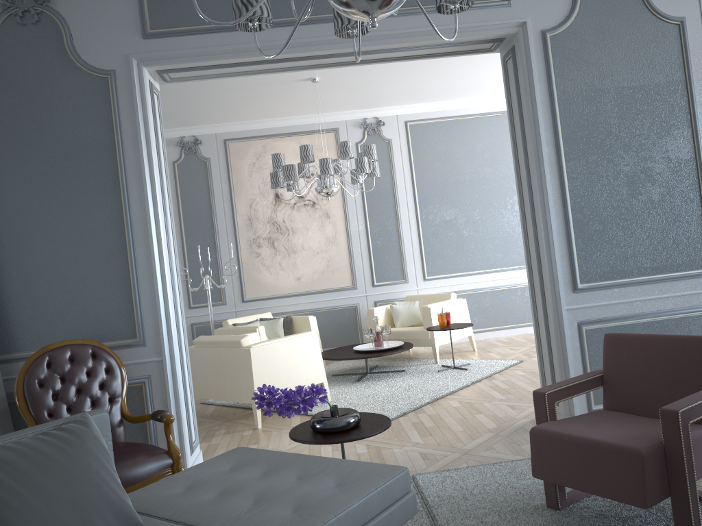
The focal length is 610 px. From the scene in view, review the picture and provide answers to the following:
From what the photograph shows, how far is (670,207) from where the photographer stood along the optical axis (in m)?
3.34

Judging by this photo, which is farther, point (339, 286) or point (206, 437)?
point (339, 286)

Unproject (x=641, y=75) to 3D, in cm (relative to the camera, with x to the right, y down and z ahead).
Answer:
(160, -97, 335)

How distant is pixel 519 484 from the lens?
261 cm

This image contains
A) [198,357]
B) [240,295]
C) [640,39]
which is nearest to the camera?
[640,39]

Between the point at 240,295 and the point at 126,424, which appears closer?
the point at 126,424

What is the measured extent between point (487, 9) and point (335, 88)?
2767 mm

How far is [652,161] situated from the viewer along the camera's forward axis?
3340 millimetres

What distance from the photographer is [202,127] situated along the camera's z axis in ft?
22.1

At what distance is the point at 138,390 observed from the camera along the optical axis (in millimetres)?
3129

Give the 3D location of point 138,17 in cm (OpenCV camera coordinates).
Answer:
(-111, -123, 318)

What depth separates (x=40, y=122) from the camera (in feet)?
10.3

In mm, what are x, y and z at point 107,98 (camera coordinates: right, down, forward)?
(-1262, -801, 3156)

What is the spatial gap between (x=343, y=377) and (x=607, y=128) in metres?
3.25

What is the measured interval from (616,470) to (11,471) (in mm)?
1759

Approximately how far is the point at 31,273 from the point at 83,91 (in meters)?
0.98

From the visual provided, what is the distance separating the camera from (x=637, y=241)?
10.9ft

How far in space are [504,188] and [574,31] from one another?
3745mm

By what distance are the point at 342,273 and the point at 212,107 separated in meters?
2.27

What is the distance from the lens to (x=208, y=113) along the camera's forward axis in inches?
246

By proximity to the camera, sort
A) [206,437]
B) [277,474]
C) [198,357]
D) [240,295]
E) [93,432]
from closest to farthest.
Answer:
[93,432], [277,474], [206,437], [198,357], [240,295]

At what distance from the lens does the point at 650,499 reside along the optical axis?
6.17 feet
